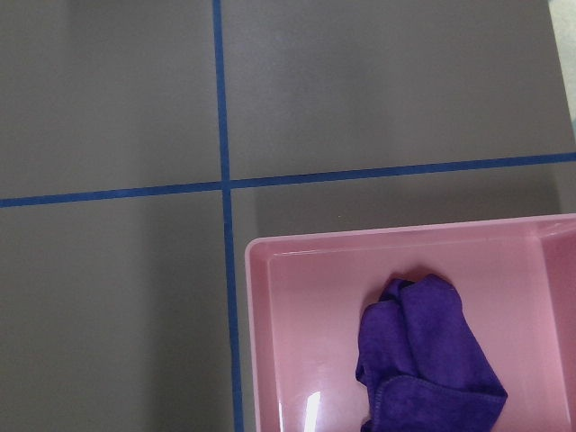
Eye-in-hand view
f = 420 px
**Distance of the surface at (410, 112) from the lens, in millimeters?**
483

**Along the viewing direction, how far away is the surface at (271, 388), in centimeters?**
42.5

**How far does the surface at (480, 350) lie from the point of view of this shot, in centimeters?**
43.0

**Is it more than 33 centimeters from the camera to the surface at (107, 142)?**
yes

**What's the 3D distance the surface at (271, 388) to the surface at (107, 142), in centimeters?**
33.6

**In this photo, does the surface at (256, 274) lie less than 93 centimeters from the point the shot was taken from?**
yes

